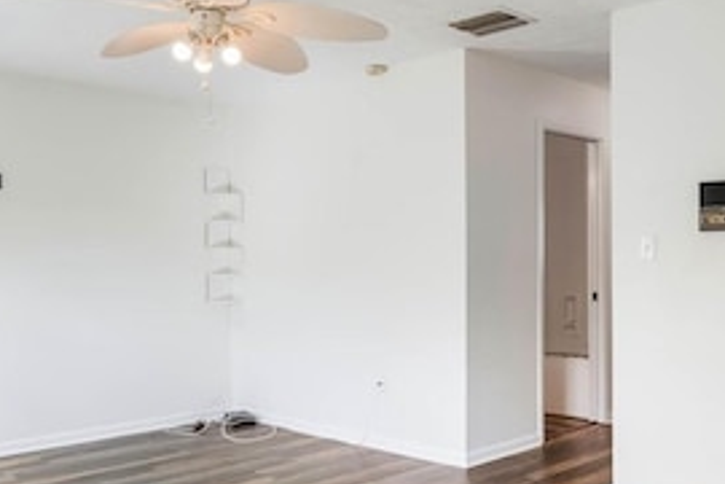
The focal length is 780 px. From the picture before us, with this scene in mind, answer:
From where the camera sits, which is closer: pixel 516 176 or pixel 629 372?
pixel 629 372

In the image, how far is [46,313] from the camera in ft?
18.3

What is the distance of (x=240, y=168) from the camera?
623cm

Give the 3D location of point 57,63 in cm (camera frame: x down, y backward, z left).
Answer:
(-106, -514, 177)

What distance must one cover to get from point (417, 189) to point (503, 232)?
0.59m

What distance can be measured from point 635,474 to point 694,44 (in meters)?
2.04

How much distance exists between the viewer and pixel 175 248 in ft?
20.2

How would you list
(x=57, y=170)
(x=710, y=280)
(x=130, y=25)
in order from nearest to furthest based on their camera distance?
(x=710, y=280)
(x=130, y=25)
(x=57, y=170)

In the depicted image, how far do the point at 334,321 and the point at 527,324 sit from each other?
1347mm

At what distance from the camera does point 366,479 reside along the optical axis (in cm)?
432

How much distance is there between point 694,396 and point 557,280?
103 inches

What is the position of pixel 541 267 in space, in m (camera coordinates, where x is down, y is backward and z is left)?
(0.17, -4.89, -1.16)

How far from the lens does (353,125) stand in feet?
17.4

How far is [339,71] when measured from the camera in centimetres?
512

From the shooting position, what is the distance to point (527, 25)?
4009 mm

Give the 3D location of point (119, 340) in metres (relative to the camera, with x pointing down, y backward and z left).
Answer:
(0.70, -5.86, 1.66)

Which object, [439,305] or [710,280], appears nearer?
[710,280]

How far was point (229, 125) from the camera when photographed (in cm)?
628

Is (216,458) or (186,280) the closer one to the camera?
(216,458)

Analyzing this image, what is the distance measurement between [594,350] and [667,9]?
111 inches

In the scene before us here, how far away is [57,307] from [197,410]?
1265 mm

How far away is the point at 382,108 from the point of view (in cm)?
508

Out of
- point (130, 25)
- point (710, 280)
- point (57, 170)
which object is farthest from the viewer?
point (57, 170)
